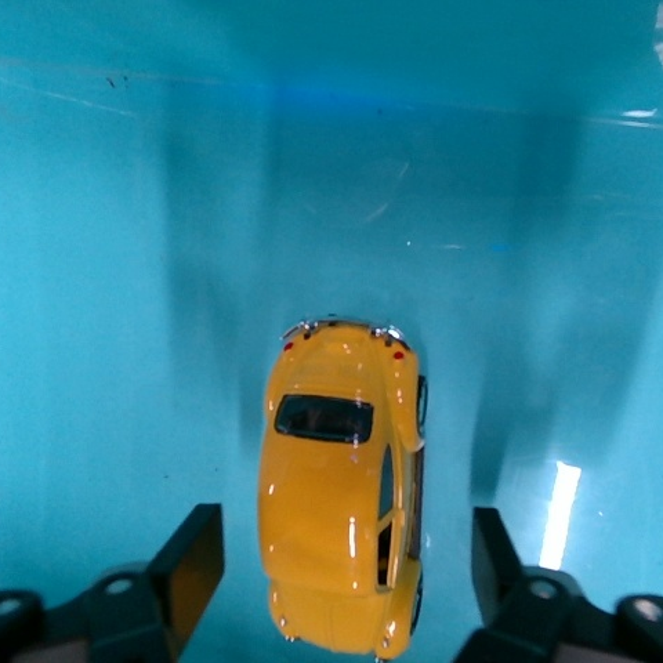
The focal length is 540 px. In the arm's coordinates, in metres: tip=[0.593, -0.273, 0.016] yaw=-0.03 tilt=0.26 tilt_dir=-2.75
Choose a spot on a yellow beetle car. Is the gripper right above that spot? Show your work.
Yellow beetle car: pixel (341, 484)
Spot straight below the gripper: (350, 528)
Offset right in the image ≈ 0.004 m
Offset up in the image ≈ 0.027 m
Image right, in the arm's axes = (cos(yaw), sin(yaw)) = (cos(-0.03), sin(-0.03)) = (1.000, -0.030)
Image up, in the arm's axes = (-sin(yaw), cos(yaw)) = (0.030, 1.000)
Move = offset right × image right + offset up × image up = 0.004 × (1.000, -0.030) + 0.027 × (0.030, 1.000) = (0.005, 0.027) m
New position = tip + move = (0.593, -0.273) + (0.005, 0.027) = (0.598, -0.246) m
Length of the move = √(0.005² + 0.027²) = 0.027 m
Lined up (within 0.02 m)? 0.027 ≥ 0.02, so no
